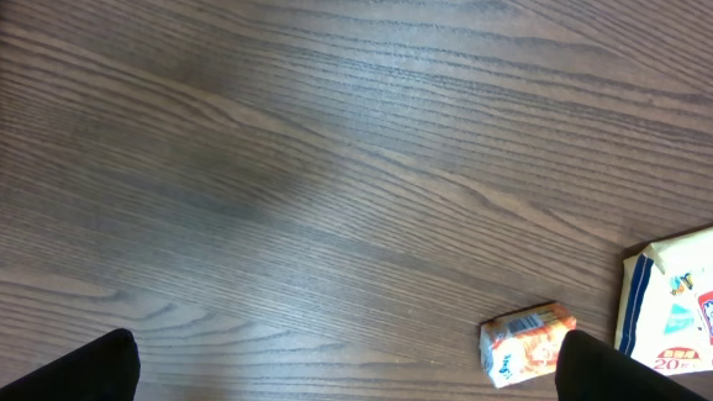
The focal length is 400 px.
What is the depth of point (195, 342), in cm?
32.3
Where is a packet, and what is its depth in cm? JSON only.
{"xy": [521, 338], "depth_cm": 32.3}
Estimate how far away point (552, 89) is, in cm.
29.0
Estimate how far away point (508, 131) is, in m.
0.296
